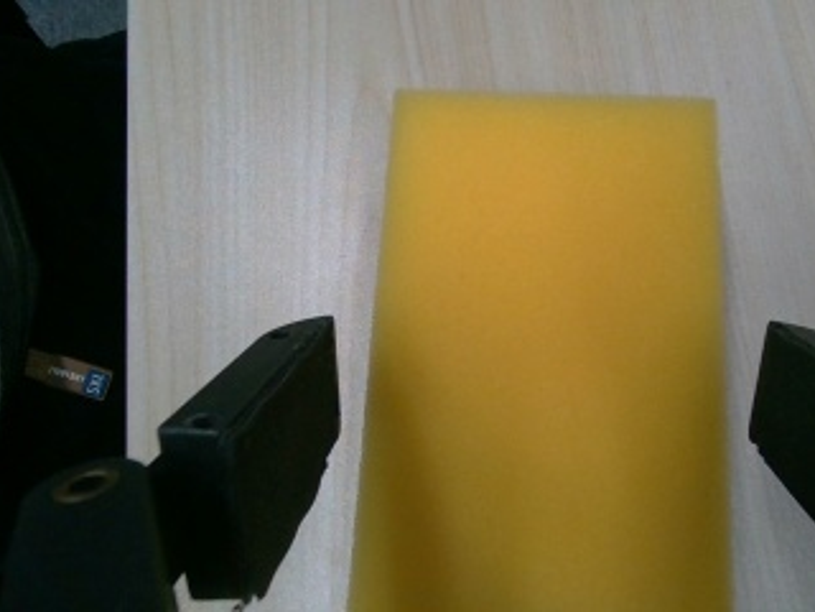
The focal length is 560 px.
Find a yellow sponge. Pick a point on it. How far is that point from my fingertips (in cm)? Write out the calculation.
Where the fingertips would meet: pixel (534, 338), depth ≈ 11.2 cm
Yellow sponge: pixel (546, 483), depth ≈ 10.2 cm
Forward = object depth - fingertip depth = 10.2 - 11.2 = -1.0 cm
Right of the fingertips ≈ 0.1 cm
Down from the fingertips ≈ 2.6 cm
Straight-line distance = √(forward² + right² + down²) = √((-1.0)² + 0.1² + 2.6²) = 2.8 cm
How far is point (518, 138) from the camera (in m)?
0.116
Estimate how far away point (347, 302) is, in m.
0.145
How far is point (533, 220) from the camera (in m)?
0.112
